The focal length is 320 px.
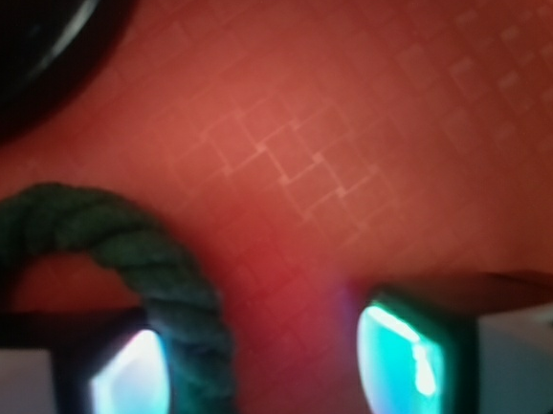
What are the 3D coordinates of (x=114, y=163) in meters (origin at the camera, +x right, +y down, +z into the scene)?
(-0.030, -0.008, 0.058)

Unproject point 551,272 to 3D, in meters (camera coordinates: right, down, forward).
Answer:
(0.058, 0.014, 0.063)

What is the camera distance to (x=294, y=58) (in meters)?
0.060

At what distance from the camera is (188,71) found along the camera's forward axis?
5.9cm

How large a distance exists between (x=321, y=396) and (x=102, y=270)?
0.048 m

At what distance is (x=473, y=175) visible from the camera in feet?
0.202

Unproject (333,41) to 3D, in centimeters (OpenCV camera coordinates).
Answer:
(1.1, -3.2, 6.0)

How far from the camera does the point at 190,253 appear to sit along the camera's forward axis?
5.7cm

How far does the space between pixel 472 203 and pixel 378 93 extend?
0.028m

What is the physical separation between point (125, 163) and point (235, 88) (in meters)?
0.025

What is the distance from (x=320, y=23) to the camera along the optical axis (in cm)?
6.0

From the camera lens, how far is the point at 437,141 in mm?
61

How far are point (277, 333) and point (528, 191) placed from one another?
0.190 feet

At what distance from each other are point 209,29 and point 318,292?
0.178ft

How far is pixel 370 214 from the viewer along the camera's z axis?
0.060 meters

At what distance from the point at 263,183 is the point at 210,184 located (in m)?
0.010

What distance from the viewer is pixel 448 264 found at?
0.201 feet

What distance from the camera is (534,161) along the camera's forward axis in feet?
0.204
